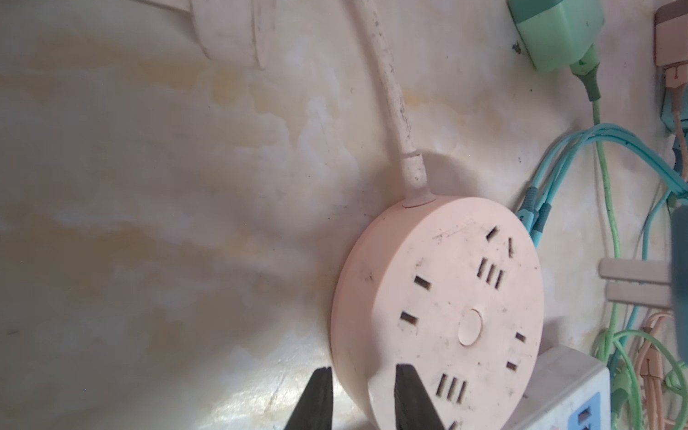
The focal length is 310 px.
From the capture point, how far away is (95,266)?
0.306ft

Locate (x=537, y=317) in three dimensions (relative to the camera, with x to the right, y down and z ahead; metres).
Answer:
(0.093, 0.046, 0.142)

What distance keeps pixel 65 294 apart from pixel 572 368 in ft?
0.775

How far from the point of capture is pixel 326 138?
0.121 m

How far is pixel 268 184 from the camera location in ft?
0.370

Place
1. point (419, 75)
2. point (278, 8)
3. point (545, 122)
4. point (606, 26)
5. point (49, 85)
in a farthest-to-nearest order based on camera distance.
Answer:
point (606, 26)
point (545, 122)
point (419, 75)
point (278, 8)
point (49, 85)

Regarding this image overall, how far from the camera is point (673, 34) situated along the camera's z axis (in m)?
0.236

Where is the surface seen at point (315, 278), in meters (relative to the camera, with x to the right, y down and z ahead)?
(-0.011, 0.023, 0.123)

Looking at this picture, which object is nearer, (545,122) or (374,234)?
(374,234)

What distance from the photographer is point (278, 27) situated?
111mm

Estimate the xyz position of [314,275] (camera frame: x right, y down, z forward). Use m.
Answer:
(-0.011, 0.022, 0.123)

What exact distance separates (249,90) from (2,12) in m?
0.060

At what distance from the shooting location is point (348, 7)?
0.122 metres

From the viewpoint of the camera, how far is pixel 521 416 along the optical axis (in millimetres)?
147

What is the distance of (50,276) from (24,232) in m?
0.012

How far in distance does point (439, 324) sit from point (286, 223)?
0.068 m

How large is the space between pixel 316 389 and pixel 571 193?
21.0 centimetres

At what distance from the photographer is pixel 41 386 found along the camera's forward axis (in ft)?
0.295

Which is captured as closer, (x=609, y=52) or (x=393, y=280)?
(x=393, y=280)

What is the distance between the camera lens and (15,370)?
3.45 inches

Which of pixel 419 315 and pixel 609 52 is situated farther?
pixel 609 52

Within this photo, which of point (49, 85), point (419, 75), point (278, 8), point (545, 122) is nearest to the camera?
point (49, 85)

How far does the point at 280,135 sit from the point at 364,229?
0.163ft
